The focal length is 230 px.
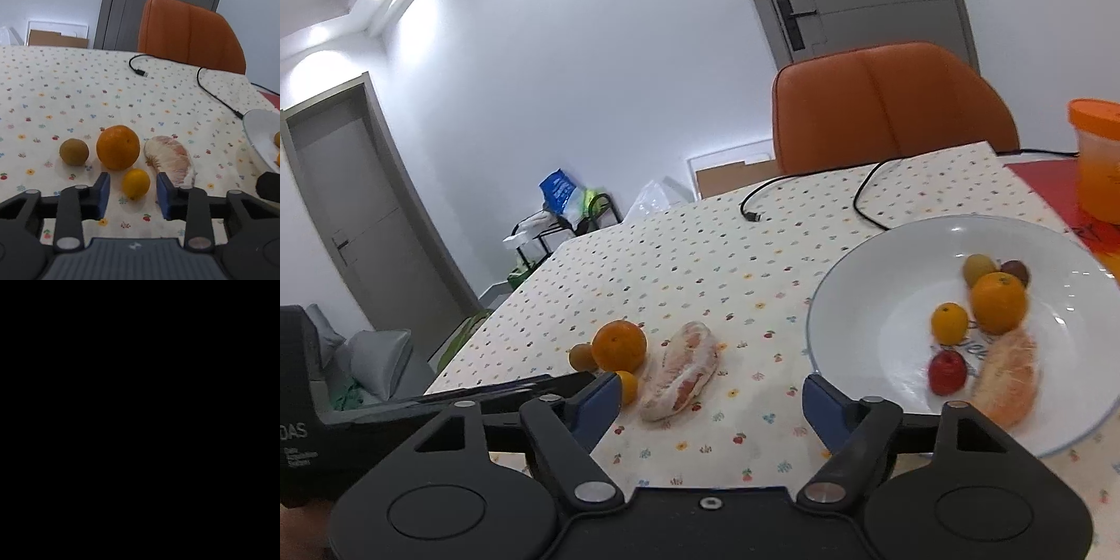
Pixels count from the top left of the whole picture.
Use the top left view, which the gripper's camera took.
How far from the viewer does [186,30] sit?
647 millimetres

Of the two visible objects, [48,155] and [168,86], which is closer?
[48,155]

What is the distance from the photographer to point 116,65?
42.4cm

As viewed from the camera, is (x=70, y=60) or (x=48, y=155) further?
(x=70, y=60)

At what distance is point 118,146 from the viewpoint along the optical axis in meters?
0.196

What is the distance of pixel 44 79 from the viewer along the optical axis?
0.317m

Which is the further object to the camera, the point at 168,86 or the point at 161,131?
the point at 168,86

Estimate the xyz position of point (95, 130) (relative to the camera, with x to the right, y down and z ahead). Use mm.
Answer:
(-50, -11, 254)

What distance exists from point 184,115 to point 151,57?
240 mm

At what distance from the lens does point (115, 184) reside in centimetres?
20.1

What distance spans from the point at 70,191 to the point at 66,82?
0.262 m

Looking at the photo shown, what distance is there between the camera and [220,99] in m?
0.392

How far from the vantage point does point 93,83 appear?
1.108ft

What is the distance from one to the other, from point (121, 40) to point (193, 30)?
104.6 cm

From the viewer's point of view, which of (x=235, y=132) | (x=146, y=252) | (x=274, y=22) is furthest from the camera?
(x=274, y=22)

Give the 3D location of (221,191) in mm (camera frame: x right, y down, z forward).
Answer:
(86, 55, 221)

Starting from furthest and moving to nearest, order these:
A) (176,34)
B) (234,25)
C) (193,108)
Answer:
(234,25)
(176,34)
(193,108)

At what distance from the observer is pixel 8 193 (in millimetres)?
160

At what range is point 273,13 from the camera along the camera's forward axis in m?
0.965

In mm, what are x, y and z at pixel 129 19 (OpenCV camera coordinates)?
(-73, -888, 1483)

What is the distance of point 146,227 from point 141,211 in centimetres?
1.6

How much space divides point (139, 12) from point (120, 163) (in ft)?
5.205

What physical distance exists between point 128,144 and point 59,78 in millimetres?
201
